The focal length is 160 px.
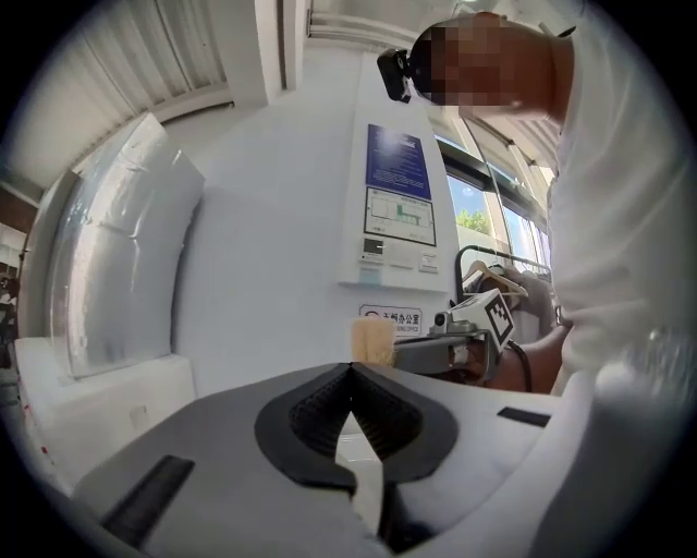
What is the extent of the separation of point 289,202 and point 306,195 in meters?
0.07

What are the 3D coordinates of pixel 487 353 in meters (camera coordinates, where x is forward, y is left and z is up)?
(0.143, -0.156, -0.082)

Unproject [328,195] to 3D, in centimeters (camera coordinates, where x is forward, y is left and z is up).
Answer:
(59.6, 7.9, 33.5)

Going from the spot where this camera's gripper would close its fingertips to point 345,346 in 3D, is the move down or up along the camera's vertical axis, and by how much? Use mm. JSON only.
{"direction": "down", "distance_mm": 167}

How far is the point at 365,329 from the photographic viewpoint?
16.7cm

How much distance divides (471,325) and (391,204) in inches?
22.03

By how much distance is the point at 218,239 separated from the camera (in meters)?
0.50

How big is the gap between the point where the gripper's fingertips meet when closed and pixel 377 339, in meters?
0.05

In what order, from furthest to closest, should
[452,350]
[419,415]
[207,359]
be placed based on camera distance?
[207,359], [452,350], [419,415]

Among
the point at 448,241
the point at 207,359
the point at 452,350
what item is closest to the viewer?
the point at 452,350

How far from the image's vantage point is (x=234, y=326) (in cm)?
47.6

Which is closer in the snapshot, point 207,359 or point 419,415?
point 419,415

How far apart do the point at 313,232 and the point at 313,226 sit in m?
0.03

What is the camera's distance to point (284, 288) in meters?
0.53

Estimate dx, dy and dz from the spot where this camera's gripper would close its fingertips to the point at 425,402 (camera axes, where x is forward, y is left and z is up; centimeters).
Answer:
(-5.7, -2.2, 0.5)

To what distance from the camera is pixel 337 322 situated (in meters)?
0.54

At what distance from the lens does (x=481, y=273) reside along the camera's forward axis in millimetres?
606

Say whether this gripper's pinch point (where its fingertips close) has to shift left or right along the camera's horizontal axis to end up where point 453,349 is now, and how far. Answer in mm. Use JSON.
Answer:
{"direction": "right", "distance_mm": 106}

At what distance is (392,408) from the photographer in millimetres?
62

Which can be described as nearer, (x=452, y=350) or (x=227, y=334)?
(x=452, y=350)

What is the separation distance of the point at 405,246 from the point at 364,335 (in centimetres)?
48.9

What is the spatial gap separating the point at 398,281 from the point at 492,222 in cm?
148.6

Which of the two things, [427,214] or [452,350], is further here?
[427,214]

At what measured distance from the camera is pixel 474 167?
1.15 m

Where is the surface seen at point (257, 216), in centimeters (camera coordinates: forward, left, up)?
(54.2, 33.9, 24.2)

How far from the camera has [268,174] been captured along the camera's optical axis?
57.2 cm

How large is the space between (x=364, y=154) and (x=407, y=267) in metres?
0.55
